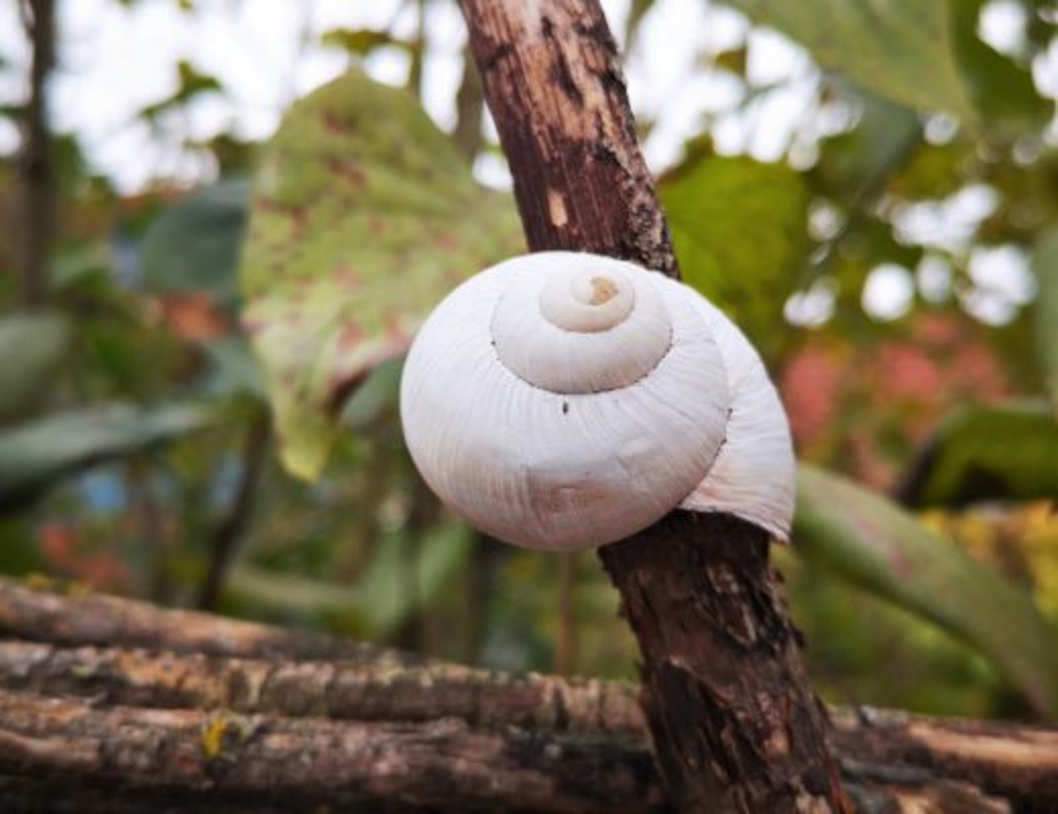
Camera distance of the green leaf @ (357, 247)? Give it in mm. Depth: 222 mm.
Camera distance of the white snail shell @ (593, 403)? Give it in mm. Depth: 170 mm.
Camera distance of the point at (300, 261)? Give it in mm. Depth: 218 mm.
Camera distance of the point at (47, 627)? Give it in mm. Depth: 209 mm.
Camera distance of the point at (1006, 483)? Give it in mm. Depth: 289 mm.
